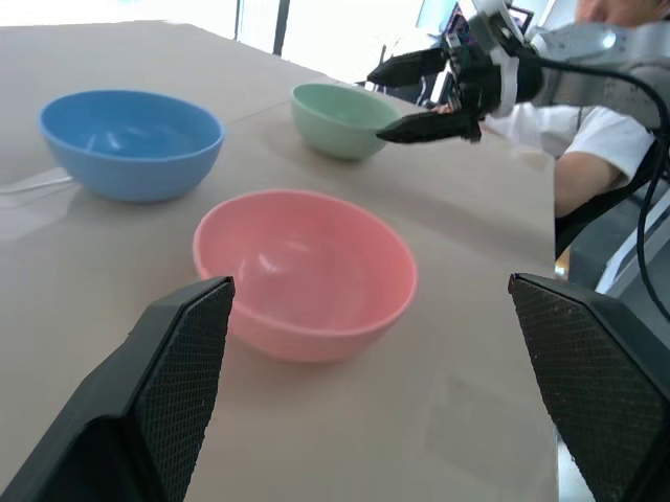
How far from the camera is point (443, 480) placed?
0.690ft

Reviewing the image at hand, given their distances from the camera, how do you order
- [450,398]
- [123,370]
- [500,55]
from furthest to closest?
[500,55], [450,398], [123,370]

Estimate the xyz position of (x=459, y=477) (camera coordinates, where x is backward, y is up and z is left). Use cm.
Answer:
(-21.4, -11.8, -6.5)

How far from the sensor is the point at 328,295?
0.282 meters

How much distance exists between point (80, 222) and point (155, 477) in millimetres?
284

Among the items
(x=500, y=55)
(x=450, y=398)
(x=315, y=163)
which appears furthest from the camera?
(x=315, y=163)

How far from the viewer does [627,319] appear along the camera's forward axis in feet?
0.227

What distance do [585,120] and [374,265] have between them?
0.727 meters

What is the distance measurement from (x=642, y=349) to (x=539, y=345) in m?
0.027

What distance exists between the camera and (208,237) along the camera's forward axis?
10.16 inches

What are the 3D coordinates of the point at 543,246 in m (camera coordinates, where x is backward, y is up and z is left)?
(-0.430, 0.007, -0.218)

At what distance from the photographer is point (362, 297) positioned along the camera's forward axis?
284 millimetres

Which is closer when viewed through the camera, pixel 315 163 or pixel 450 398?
pixel 450 398

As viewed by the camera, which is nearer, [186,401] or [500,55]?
[186,401]

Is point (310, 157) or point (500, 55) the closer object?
point (500, 55)

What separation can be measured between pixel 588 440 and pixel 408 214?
1.139 ft

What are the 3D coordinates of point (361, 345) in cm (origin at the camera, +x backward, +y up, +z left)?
(-22.8, -5.1, -1.5)

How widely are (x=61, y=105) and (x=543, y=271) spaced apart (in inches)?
17.31

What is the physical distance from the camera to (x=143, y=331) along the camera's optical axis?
71 mm

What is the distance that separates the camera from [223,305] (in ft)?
0.307

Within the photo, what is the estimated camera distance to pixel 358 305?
278 mm

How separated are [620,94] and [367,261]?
292 millimetres

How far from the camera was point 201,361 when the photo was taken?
0.079m
